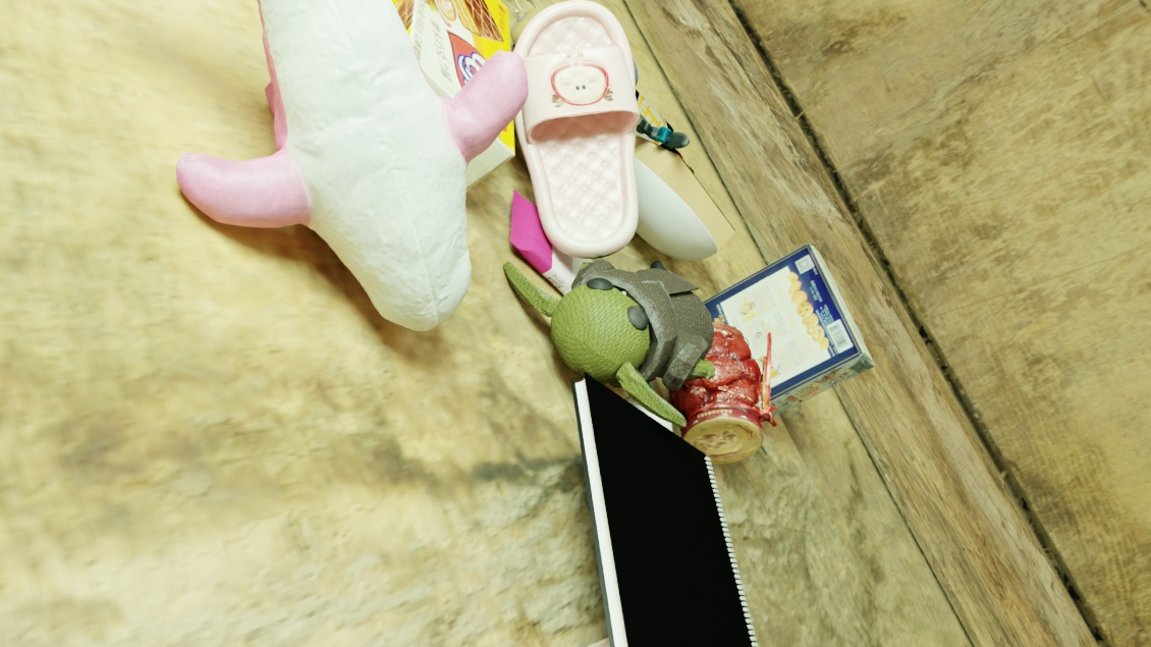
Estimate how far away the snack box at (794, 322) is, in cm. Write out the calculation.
Endpoints: (761, 269), (828, 388)
Physical size ≈ 14.5 cm
Apparent size = √((828 − 761)² + (388 − 269)²) = 137 px
Focal length ≈ 930 px
Depth = focal length × physical size / apparent size = 930 × 14.5 / 137 = 98.4 cm
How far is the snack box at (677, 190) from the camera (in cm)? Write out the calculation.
Endpoints: (636, 138), (717, 252)
Physical size ≈ 15.4 cm
Apparent size = √((717 − 636)² + (252 − 138)²) = 140 px
Depth = focal length × physical size / apparent size = 930 × 15.4 / 140 = 102.3 cm
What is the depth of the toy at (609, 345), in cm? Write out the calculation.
Endpoints: (502, 266), (709, 378)
Physical size ≈ 17.8 cm
Apparent size = √((709 − 502)² + (378 − 266)²) = 235 px
Depth = focal length × physical size / apparent size = 930 × 17.8 / 235 = 70.4 cm
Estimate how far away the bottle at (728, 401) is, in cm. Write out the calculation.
Endpoints: (745, 339), (683, 438)
Physical size ≈ 10.4 cm
Apparent size = √((745 − 683)² + (438 − 339)²) = 117 px
Depth = focal length × physical size / apparent size = 930 × 10.4 / 117 = 82.7 cm
